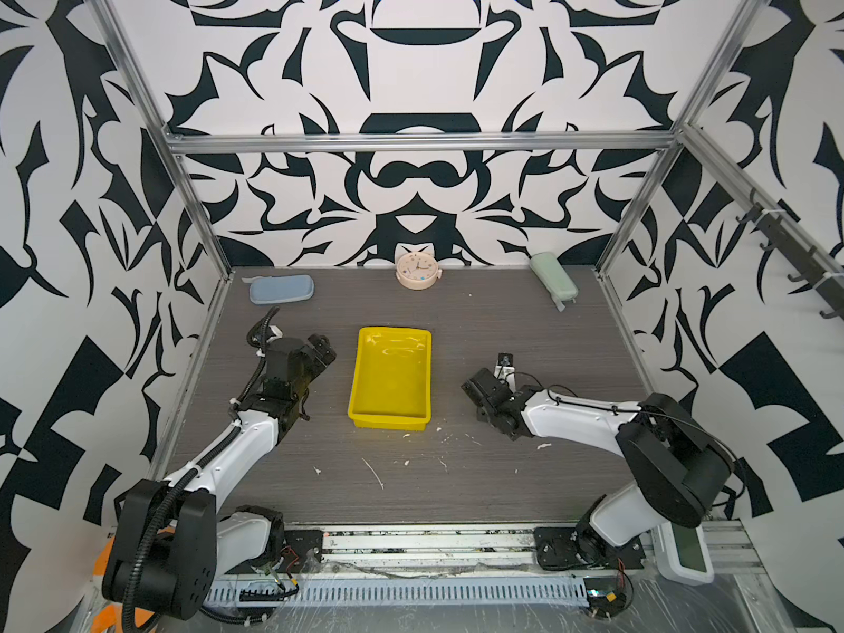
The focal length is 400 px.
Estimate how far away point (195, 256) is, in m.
1.13
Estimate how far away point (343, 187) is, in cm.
107.2
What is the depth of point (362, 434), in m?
0.91
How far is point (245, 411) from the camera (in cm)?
61.0
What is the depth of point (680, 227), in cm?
95.5
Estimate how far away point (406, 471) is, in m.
0.85
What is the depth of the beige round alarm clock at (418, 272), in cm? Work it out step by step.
Opposite edges: (403, 257), (432, 287)
True span ≈ 13.0 cm
Span in the image = sqrt((432 - 403)^2 + (287 - 257)^2) = 42 px
Distance = focal length * true span / span in the image = 400 * 13.0 / 42 = 123.8 cm
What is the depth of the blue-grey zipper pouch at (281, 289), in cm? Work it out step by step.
Opposite edges: (248, 290), (314, 288)
True span ≈ 19.0 cm
Span in the image = sqrt((314 - 248)^2 + (290 - 288)^2) = 66 px
Distance = focal length * true span / span in the image = 400 * 19.0 / 66 = 115.2 cm
